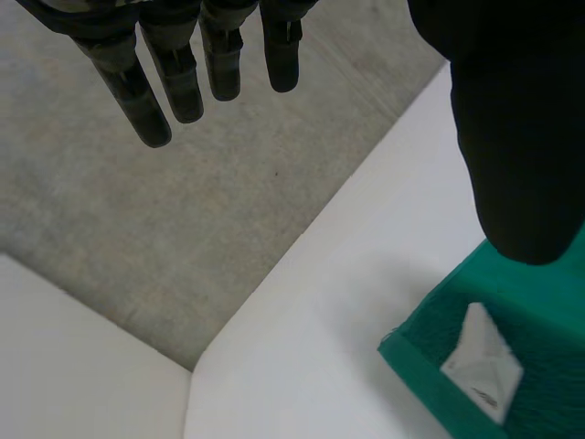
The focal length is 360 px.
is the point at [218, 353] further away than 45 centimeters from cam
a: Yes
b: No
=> a
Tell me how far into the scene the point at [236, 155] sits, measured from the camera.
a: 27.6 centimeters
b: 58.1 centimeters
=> b
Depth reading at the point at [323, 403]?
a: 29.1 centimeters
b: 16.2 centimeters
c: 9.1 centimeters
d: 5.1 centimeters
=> a
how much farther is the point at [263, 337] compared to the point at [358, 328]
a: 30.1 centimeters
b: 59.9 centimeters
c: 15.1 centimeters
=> c
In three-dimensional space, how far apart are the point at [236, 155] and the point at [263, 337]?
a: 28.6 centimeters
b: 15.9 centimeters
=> a
